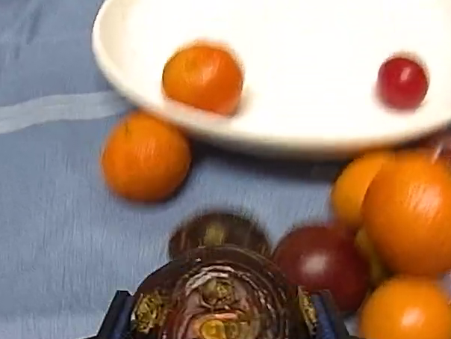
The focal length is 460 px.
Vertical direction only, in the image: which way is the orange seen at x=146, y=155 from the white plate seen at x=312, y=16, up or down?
Down.
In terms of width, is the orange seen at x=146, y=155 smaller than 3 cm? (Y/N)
N.
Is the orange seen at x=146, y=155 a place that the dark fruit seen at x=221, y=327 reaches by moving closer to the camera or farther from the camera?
Farther.
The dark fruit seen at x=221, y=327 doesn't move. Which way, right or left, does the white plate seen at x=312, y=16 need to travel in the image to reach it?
Left.
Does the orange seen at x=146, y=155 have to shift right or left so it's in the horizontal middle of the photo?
Right.
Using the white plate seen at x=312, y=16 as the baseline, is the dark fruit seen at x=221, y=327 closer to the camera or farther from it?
Closer.
